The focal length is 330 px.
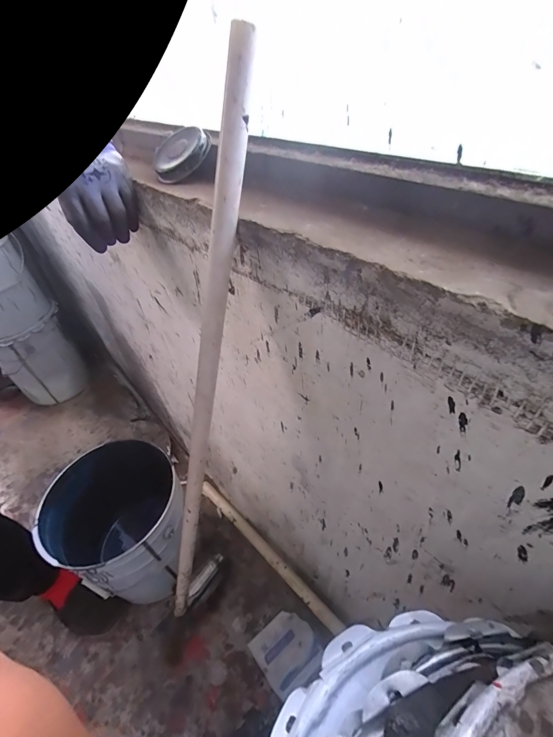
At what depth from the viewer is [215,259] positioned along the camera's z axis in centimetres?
33.2

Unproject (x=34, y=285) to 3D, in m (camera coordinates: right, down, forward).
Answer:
(-0.886, -0.303, 1.202)

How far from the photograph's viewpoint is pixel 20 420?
133.1 cm

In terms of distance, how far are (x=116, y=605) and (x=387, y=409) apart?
974mm

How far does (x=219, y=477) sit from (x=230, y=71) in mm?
956

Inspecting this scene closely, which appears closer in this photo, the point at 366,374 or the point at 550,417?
the point at 550,417

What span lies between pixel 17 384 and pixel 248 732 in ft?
4.53

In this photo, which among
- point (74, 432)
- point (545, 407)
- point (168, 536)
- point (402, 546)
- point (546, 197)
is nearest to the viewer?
point (545, 407)

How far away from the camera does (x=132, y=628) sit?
84.0 centimetres

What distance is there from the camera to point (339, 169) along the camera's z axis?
1.047 ft

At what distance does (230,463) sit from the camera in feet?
2.84

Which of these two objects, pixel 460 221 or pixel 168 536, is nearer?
pixel 460 221

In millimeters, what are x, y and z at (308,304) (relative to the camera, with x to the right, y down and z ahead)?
(31, -63, 321)

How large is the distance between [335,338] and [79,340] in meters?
1.45

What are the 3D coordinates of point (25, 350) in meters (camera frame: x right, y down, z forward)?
(-0.911, -0.067, 1.190)

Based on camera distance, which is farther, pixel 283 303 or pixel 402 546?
pixel 402 546

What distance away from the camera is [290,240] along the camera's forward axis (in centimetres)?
29.7

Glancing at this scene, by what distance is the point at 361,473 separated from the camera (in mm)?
409

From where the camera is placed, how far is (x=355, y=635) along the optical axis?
0.855 feet

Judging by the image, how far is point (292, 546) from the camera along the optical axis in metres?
0.81

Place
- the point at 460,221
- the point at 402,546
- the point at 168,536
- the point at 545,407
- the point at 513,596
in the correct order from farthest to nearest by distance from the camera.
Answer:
the point at 168,536
the point at 402,546
the point at 513,596
the point at 460,221
the point at 545,407

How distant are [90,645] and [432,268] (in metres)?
1.10

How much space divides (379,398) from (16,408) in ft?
5.23
